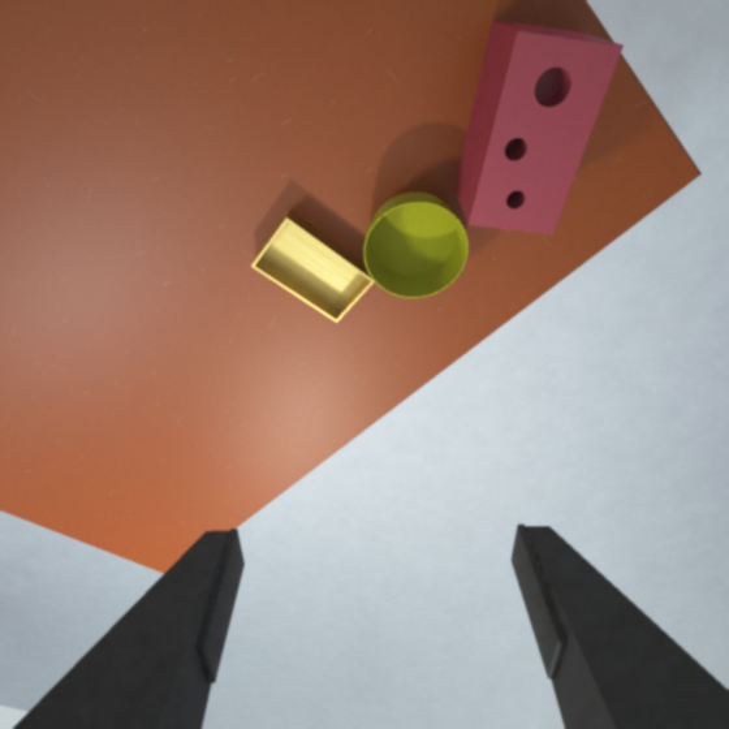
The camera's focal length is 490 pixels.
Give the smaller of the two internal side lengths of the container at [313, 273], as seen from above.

2.0 in.

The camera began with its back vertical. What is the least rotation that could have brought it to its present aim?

51 deg.

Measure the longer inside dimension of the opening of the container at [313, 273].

3.5 in.

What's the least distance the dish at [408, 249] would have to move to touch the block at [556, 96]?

0.4 in.

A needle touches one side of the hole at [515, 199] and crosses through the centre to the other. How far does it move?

0.5 in.

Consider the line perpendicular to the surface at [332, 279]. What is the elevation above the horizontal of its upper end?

90 deg.

